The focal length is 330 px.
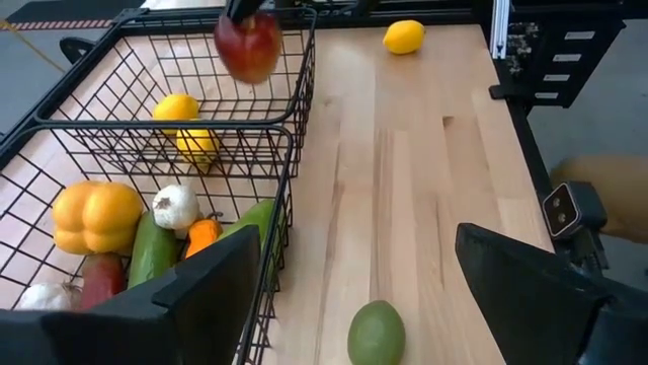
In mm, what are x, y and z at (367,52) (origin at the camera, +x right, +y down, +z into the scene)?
(71, -235, 576)

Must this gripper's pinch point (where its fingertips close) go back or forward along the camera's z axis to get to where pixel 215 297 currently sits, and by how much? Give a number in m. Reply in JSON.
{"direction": "back", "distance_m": 0.035}

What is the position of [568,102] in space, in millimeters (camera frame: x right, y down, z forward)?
(527, -181, 707)

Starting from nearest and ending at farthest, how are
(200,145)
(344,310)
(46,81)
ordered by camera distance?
(344,310) → (200,145) → (46,81)

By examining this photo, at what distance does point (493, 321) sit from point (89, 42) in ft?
2.71

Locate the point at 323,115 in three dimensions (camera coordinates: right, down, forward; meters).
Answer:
(-0.005, -0.105, 0.486)

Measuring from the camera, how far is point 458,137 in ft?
1.43

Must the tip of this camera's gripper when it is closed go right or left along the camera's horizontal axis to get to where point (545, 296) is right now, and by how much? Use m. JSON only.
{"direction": "right", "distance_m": 0.036}

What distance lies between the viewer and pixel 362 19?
1.994 feet

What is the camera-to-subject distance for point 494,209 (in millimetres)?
364

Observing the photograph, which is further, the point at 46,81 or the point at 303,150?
the point at 46,81

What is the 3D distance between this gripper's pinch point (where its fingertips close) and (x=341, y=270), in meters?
0.24

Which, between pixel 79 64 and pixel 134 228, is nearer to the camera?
pixel 134 228

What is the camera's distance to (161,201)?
33.6 cm

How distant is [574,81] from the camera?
683 millimetres

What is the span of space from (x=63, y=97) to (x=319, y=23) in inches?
18.82

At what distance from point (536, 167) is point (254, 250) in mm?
407

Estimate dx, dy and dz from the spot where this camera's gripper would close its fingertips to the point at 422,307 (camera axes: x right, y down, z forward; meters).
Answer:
(0.080, 0.095, 0.197)

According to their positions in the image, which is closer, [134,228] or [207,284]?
[207,284]

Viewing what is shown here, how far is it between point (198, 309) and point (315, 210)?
0.32 metres

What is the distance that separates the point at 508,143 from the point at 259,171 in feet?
1.07

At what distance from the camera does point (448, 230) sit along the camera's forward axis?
0.35m

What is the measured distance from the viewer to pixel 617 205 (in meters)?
0.62

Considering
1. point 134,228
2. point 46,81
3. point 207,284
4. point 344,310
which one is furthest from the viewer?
point 46,81

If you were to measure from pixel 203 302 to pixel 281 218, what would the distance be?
0.26 meters

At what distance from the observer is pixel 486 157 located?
41.1 centimetres

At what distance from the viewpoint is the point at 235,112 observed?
0.51 meters
